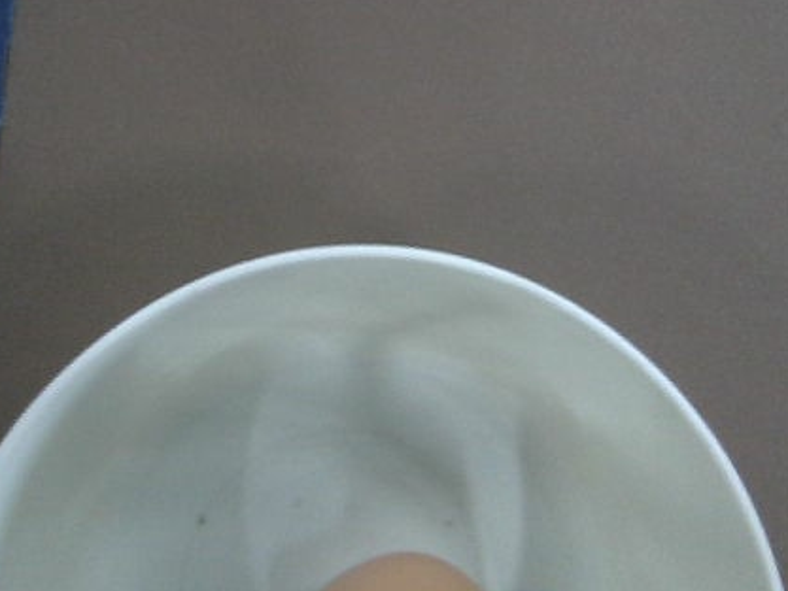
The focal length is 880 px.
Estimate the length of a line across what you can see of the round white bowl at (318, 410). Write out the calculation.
Physical span ~ 11.5 cm
Edges: (8, 434), (711, 434)
Apparent span = 711 - 8 = 703 px
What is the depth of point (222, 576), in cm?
16.6
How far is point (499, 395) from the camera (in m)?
0.163
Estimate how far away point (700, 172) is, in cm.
18.4
